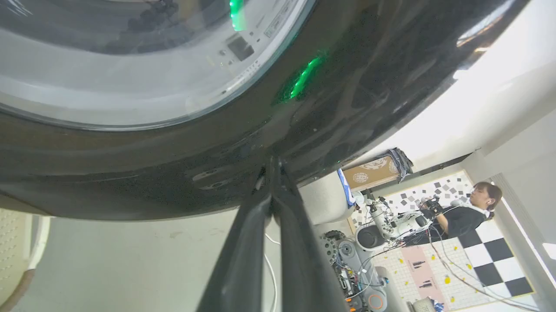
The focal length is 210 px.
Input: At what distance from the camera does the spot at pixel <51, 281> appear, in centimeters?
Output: 36.6
